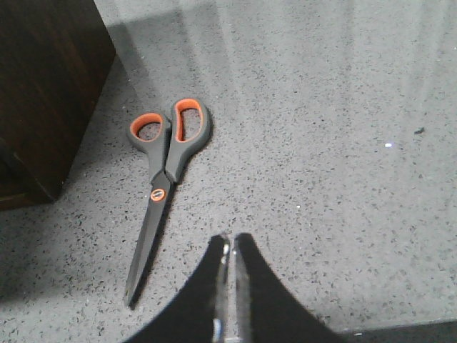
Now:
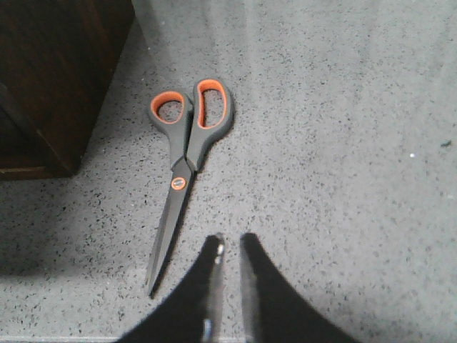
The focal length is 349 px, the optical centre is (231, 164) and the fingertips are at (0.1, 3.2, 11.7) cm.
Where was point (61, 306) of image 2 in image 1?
[39, 328]
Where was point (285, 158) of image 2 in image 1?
[264, 162]
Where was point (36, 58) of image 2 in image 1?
[11, 86]
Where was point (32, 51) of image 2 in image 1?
[7, 79]
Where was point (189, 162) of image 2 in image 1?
[168, 174]
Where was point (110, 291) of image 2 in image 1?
[90, 307]
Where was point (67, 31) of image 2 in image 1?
[44, 63]
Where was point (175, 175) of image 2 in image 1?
[154, 188]
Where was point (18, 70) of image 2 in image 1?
out of view
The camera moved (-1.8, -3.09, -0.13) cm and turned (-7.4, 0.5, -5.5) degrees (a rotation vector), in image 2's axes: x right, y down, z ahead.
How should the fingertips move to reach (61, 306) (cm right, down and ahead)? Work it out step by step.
In image 1: (39, 328)
Lens distortion: small
Without the rotation = (39, 328) rotated by (7.4, -0.5, 5.5) degrees = (32, 258)
Parallax in y = 258 - 306 = -48 px
Pixels from centre = 258 - 164 = 94 px
Depth = (focal length * move down - pixels from centre * move ahead) / parallax = (349 * (-3.09) - 94 * (-0.13)) / (-48) = (-1078.41 - (-12.22)) / (-48) = -1066.19 / (-48) = 22.2 cm
Right of the camera = (x - centre x) * depth / focal length = (61 - 231) * 22.2 / 349 = -10.8 cm
Down from the camera = (y - centre y) * depth / focal length = (306 - 164) * 22.2 / 349 = 9.0 cm
From the fingertips = (right, down, depth) - fingertips = (-10.8, 9.0, 22.2) - (0.1, 3.2, 11.7) = (-10.9, 5.8, 10.5) cm
If I closed now, would that point be between the fingertips? no
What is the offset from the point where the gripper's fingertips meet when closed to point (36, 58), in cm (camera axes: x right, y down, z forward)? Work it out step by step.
In image 1: (11, 86)
Lens distortion: small
Without the rotation = (11, 86) rotated by (7.4, -0.5, 5.5) degrees = (8, 14)
Parallax in y = 14 - 58 = -44 px
Pixels from centre = 14 - 164 = -150 px
Depth = (focal length * move down - pixels from centre * move ahead) / parallax = (349 * (-3.09) - (-150) * (-0.13)) / (-44) = (-1078.41 - 19.5) / (-44) = -1097.91 / (-44) = 25.0 cm
Right of the camera ~ -13.8 cm
Down from the camera ~ -7.5 cm
From the fingertips = (right, down, depth) - fingertips = (-13.8, -7.5, 25.0) - (0.1, 3.2, 11.7) = (-13.9, -10.7, 13.3) cm
If I closed now, would that point be between the fingertips? no
